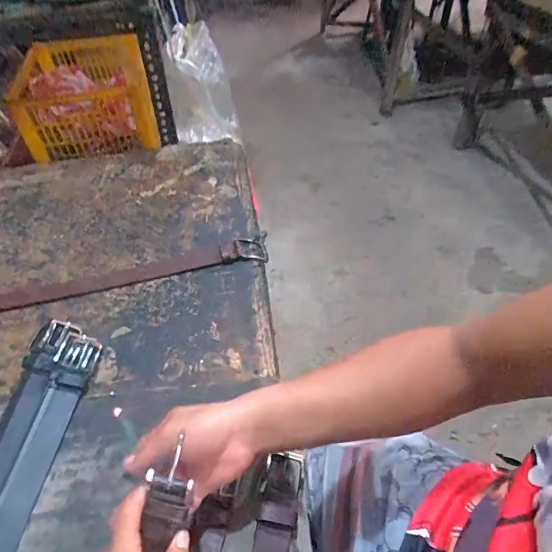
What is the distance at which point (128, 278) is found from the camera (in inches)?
25.19

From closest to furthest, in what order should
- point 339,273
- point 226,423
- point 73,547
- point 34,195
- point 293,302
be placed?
point 226,423 → point 73,547 → point 34,195 → point 293,302 → point 339,273

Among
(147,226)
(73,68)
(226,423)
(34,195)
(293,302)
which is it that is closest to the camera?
(226,423)

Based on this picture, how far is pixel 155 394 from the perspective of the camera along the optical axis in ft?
1.637

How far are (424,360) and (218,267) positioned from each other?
1.169 feet

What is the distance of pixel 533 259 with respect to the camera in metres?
1.682

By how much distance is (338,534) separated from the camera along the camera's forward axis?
471 mm

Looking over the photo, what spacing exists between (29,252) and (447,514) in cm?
72.6

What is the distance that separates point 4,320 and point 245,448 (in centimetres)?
45.2

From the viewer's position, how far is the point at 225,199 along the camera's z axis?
74.9 cm

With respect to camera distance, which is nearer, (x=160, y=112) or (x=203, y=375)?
(x=203, y=375)

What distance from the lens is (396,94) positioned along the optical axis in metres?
2.329

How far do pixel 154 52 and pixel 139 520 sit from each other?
807mm

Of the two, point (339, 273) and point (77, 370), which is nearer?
point (77, 370)

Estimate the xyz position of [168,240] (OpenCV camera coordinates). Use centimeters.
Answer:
(-19.0, -6.3, 70.4)

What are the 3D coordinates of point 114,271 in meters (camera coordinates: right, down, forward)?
(-0.263, -0.008, 0.653)

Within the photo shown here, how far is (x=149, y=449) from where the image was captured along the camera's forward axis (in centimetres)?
35.7

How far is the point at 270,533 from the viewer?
38.6 centimetres

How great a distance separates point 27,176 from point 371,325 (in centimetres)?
120.5

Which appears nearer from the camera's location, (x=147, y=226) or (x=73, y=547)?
(x=73, y=547)

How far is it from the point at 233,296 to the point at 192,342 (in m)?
0.091

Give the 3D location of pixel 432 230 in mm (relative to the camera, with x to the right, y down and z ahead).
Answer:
(727, -212, 1819)

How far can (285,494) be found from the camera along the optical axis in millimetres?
411
